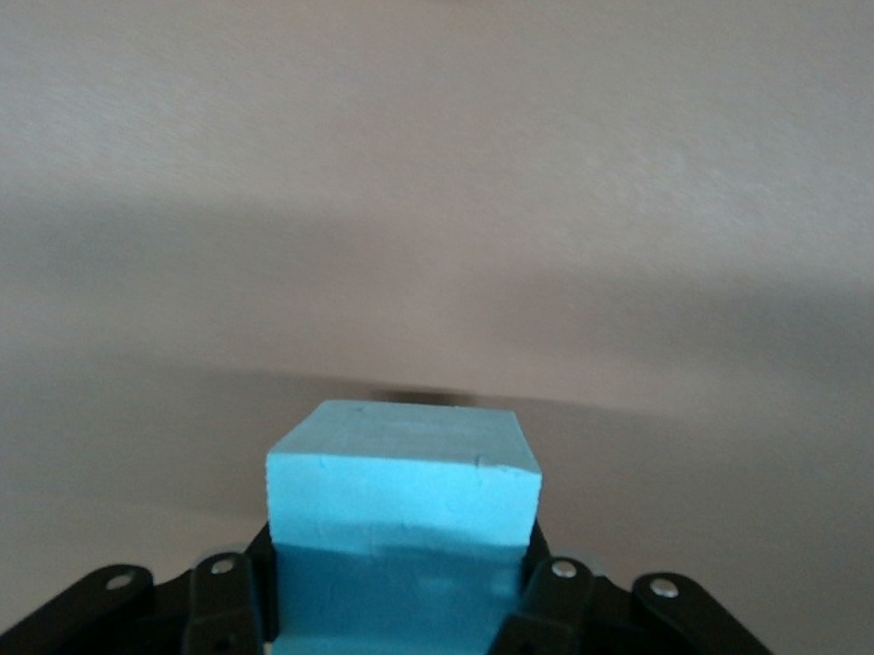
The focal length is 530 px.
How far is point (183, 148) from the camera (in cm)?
18.1
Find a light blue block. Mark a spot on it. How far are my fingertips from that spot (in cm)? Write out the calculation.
Where the fingertips would meet: pixel (408, 533), depth ≈ 16.4 cm
Light blue block: pixel (402, 505), depth ≈ 12.7 cm
Ahead = object depth - fingertip depth = 12.7 - 16.4 = -3.7 cm
Right of the fingertips ≈ 0.1 cm
Down from the fingertips ≈ -2.1 cm
Total distance = √(ahead² + right² + down²) = √((-3.7)² + 0.1² + (-2.1)²) = 4.3 cm
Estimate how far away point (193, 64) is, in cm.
17.6
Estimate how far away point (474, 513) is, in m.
0.128
